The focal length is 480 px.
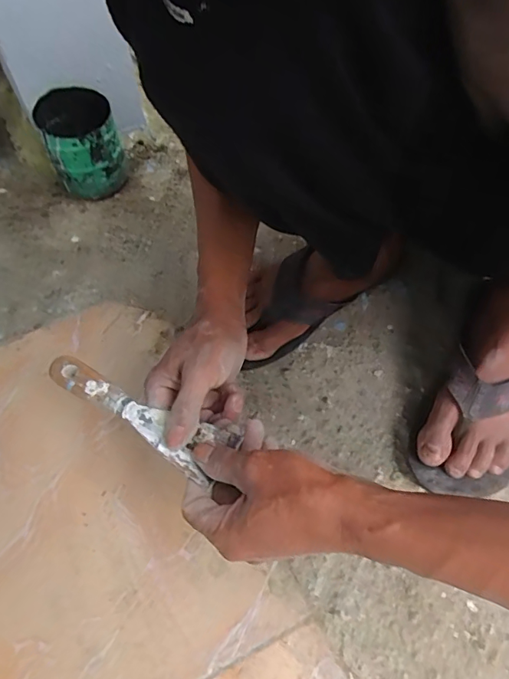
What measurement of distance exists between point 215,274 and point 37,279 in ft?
1.058

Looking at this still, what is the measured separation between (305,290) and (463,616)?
335 mm

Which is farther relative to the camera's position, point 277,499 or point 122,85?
point 122,85

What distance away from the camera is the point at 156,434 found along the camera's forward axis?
14.36 inches

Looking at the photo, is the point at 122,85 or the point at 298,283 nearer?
the point at 298,283

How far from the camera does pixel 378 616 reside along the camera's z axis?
1.349 feet

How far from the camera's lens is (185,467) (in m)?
0.348

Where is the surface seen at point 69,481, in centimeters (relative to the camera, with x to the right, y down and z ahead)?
(-18.5, 14.2, 47.8)

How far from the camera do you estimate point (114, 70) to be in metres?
0.662

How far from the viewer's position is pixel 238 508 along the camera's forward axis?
29.9 cm

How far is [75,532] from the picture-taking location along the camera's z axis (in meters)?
0.452

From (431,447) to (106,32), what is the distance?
2.164 feet

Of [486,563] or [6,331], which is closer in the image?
[486,563]

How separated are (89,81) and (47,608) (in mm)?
624

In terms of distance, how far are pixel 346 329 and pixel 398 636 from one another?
30.7 cm

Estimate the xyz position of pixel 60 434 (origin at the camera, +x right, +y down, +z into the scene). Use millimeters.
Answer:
(-206, 101, 507)

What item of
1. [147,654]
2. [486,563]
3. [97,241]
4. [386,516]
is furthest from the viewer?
[97,241]

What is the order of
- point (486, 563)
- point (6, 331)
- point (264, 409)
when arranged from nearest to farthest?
point (486, 563) < point (264, 409) < point (6, 331)

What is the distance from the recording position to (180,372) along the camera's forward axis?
377 millimetres

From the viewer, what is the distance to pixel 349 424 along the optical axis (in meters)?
0.504

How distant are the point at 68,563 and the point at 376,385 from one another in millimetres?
353

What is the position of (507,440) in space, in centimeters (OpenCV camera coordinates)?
(24.1, 9.6, 45.4)

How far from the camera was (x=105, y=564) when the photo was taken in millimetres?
437
